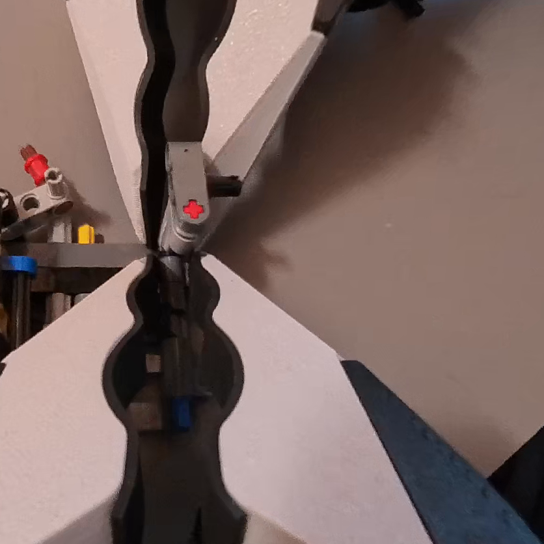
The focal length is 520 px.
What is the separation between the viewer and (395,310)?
177mm

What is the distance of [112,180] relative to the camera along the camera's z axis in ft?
0.553

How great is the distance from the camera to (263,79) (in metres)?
0.126

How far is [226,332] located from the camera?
0.101 m

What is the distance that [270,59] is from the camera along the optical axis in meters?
0.125

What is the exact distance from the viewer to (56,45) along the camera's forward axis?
0.182 meters

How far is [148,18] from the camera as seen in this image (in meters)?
0.128

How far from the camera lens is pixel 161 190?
0.483 ft

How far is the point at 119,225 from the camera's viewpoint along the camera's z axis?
16.3 centimetres
